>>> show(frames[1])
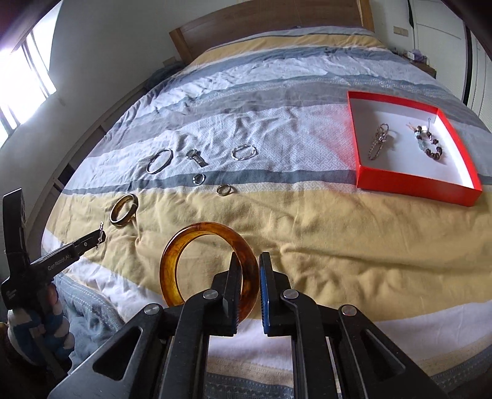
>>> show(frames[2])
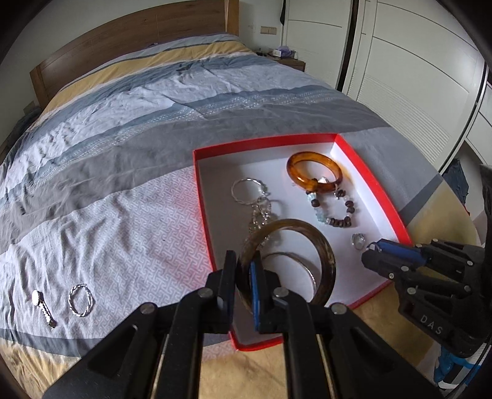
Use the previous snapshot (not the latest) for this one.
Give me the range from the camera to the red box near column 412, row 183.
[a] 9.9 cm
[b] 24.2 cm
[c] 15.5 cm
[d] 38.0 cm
[c] 15.5 cm
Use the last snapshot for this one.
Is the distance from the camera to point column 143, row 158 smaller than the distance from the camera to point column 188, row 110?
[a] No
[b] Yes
[b] Yes
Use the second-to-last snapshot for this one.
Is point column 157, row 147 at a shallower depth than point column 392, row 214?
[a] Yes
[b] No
[b] No
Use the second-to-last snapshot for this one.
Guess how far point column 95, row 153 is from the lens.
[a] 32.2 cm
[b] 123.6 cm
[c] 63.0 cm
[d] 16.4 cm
[c] 63.0 cm
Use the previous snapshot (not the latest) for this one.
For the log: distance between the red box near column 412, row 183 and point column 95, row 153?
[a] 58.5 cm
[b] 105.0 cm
[b] 105.0 cm
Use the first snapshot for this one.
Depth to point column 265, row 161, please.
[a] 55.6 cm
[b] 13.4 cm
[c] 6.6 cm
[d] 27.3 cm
[d] 27.3 cm
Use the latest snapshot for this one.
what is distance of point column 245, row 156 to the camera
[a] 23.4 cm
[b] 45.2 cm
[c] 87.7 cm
[a] 23.4 cm
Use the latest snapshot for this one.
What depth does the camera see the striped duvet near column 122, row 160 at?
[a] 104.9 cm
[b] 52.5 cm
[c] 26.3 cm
[c] 26.3 cm
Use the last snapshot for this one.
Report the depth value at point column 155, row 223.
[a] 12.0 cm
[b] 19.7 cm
[b] 19.7 cm
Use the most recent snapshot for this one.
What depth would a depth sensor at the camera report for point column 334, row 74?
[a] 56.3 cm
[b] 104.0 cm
[b] 104.0 cm
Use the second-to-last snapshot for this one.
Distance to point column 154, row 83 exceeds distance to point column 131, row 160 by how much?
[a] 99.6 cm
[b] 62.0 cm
[a] 99.6 cm
